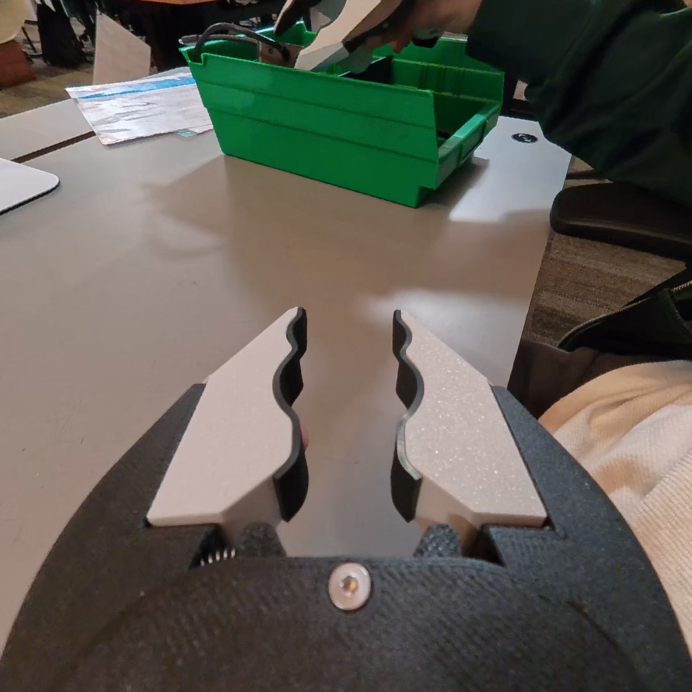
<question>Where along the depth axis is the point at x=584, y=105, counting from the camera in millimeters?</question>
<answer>Approx. 294 mm</answer>
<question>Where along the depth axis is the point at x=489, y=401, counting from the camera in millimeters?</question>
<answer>Approx. 87 mm</answer>
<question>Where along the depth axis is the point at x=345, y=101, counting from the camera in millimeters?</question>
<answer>Approx. 307 mm</answer>
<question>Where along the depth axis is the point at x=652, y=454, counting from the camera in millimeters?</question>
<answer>Approx. 185 mm</answer>
